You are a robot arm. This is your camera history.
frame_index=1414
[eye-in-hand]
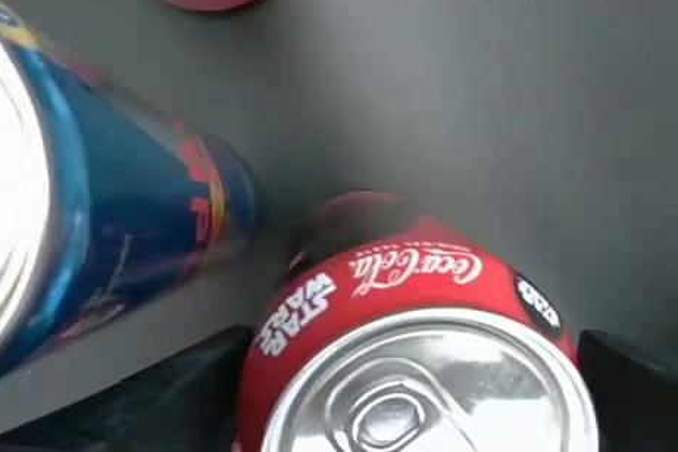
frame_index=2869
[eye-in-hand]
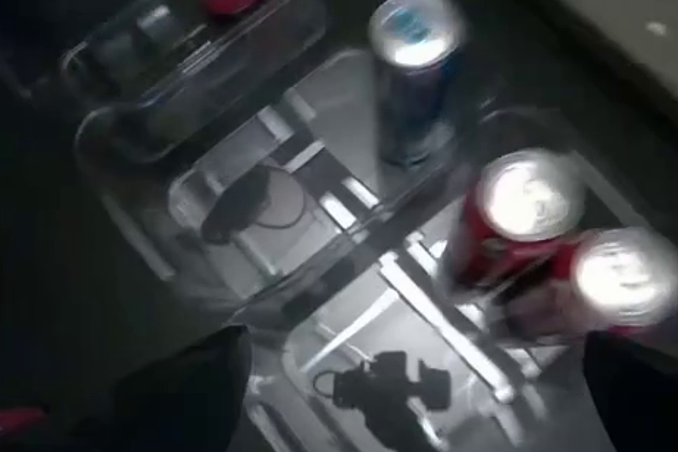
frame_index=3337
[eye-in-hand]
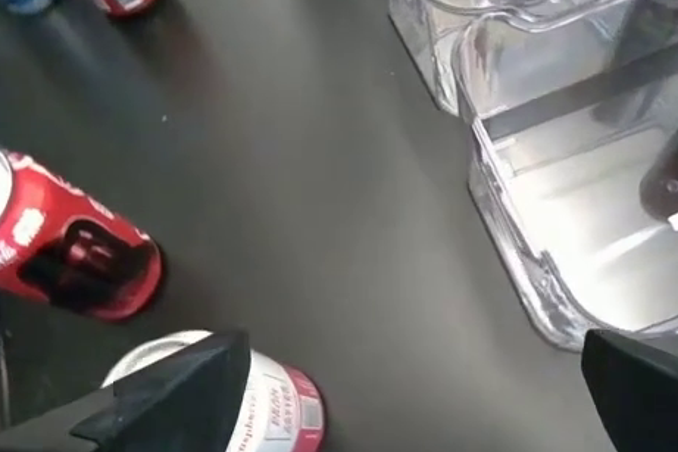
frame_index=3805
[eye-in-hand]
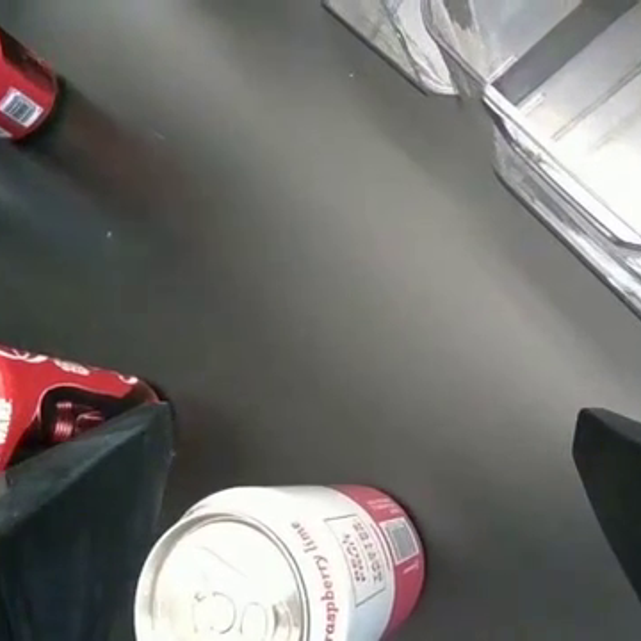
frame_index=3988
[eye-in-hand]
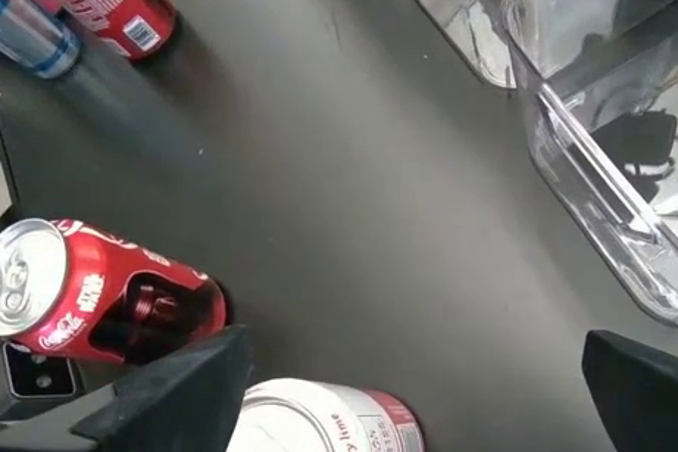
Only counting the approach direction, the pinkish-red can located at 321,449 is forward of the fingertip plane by 2.9 cm.
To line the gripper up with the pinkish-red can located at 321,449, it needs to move 2.7 cm to the left.
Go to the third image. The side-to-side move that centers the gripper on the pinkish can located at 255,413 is 5.5 cm to the left.
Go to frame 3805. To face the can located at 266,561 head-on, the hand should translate 2.5 cm to the left and 6.2 cm down.
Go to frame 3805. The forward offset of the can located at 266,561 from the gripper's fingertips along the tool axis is 3.1 cm.
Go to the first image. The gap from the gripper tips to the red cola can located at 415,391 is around 3.2 cm.
